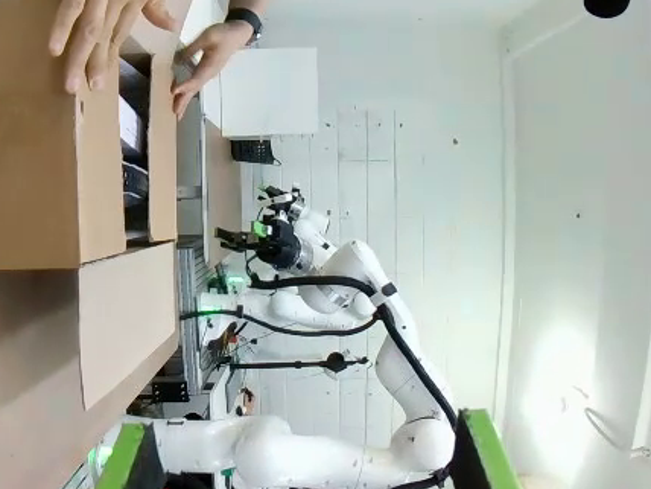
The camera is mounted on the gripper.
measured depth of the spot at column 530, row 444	3.20 metres
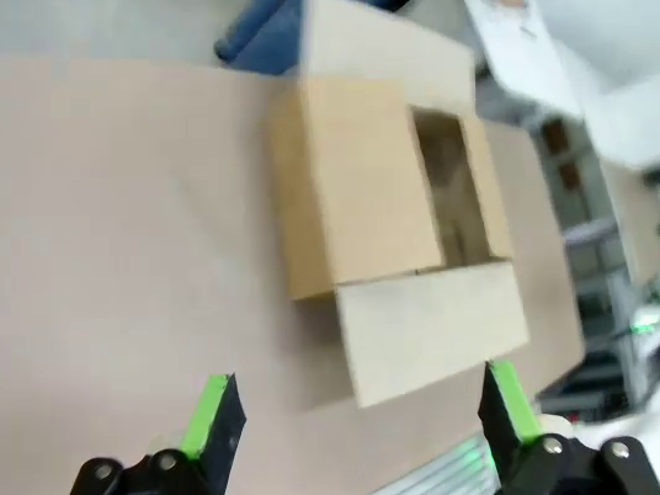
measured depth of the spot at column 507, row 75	1.06 metres
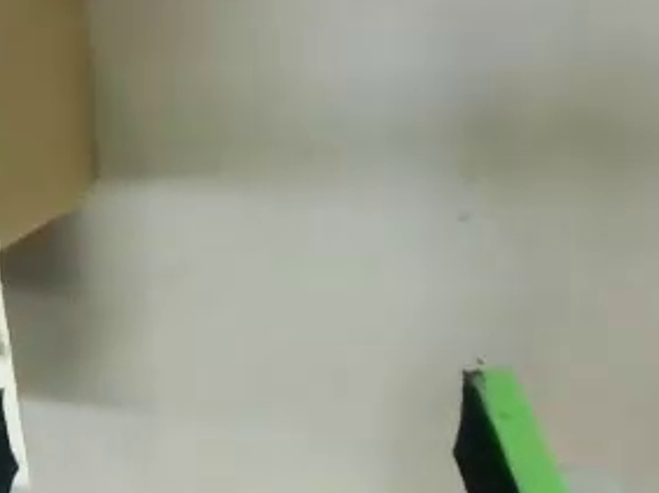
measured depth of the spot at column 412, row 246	0.42 metres
